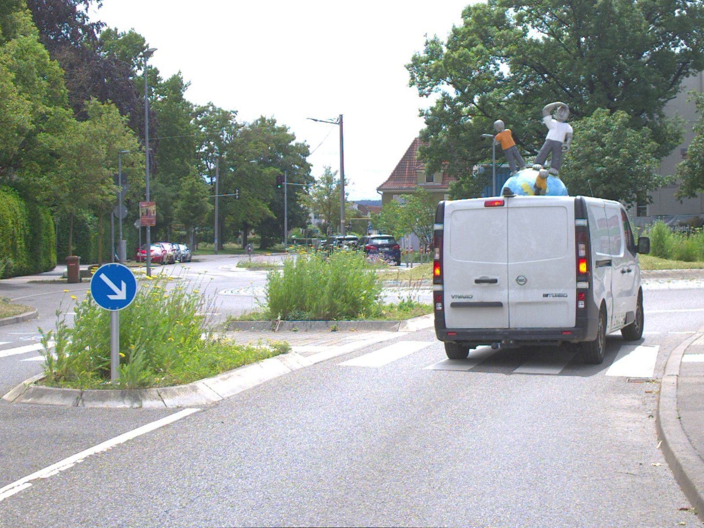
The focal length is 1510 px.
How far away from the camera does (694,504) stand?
8775 millimetres

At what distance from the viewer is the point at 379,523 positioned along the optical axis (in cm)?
809

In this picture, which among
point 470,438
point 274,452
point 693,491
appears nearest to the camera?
point 693,491

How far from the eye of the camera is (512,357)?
1845 cm

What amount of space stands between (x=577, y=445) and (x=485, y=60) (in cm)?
6463

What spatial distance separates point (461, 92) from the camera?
78207mm

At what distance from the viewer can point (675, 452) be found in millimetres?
10898

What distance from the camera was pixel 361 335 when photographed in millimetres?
22027

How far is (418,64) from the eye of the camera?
7567cm

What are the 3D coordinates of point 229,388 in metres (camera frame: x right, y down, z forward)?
(-1.10, 1.12, 13.57)

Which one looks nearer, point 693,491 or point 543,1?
point 693,491

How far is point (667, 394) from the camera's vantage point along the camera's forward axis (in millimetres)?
14557

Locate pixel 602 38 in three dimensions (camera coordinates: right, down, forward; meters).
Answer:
(12.54, -11.21, 75.82)

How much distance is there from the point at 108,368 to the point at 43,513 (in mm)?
6120

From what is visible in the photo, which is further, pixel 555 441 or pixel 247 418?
pixel 247 418

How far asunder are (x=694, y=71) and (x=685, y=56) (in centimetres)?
303

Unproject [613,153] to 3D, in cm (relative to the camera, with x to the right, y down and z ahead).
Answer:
(1101, -463, 6367)

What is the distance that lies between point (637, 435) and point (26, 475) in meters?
4.91

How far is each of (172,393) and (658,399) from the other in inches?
182

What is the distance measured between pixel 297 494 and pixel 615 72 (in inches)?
2669

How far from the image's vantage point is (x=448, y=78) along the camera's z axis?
7709cm

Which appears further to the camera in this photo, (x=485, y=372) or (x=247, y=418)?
(x=485, y=372)

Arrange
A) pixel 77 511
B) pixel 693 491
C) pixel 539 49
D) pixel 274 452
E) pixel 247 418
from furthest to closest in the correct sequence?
pixel 539 49 > pixel 247 418 > pixel 274 452 > pixel 693 491 > pixel 77 511
